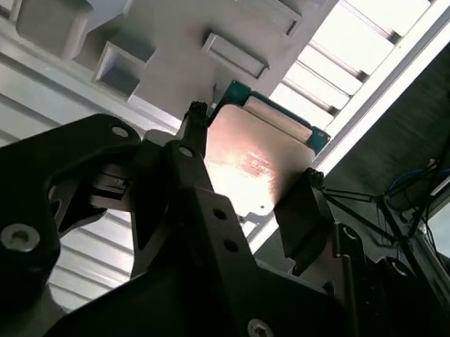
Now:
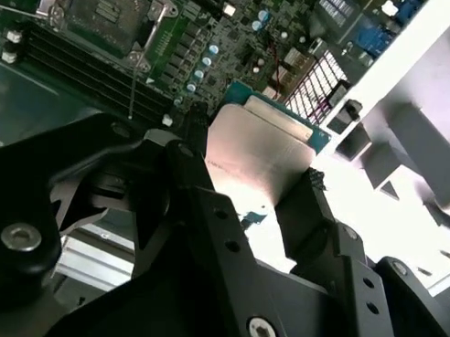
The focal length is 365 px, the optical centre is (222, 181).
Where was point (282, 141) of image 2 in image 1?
moved
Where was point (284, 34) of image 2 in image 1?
out of view
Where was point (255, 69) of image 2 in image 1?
out of view
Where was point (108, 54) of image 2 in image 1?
out of view
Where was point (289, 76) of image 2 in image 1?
out of view
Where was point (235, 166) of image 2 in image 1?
moved
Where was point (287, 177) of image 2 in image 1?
moved
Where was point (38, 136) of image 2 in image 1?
on the gripper
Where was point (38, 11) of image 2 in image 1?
out of view
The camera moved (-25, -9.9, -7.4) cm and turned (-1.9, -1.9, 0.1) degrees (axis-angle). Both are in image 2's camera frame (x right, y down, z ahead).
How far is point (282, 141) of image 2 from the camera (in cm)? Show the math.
In image 1: it moved, so can't triangulate
Depth ≈ 13.7 cm
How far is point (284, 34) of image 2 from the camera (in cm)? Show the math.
In image 1: out of view, so can't triangulate
Depth ≈ 29.7 cm
